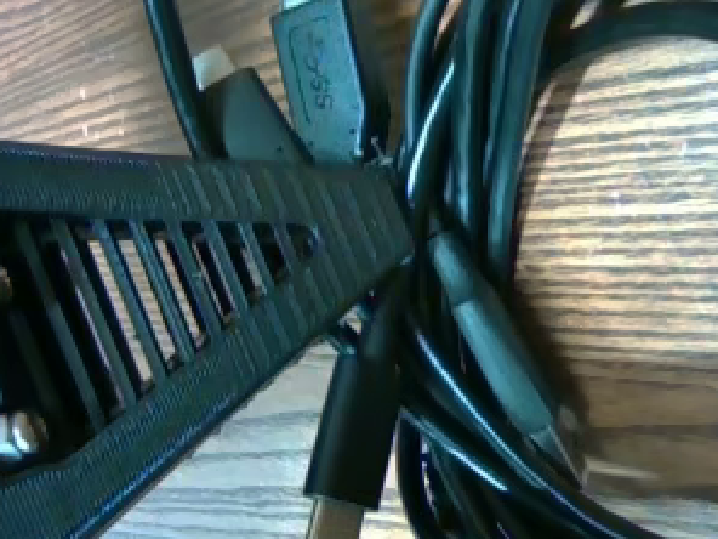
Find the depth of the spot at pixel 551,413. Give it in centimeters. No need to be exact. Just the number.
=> 13
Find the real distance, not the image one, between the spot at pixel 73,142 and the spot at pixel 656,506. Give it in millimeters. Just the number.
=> 199
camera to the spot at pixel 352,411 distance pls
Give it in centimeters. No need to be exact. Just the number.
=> 13
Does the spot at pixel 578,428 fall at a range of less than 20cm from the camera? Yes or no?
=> Yes.
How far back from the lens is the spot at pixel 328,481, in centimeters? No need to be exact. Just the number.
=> 13
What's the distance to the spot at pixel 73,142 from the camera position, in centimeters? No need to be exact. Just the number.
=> 25
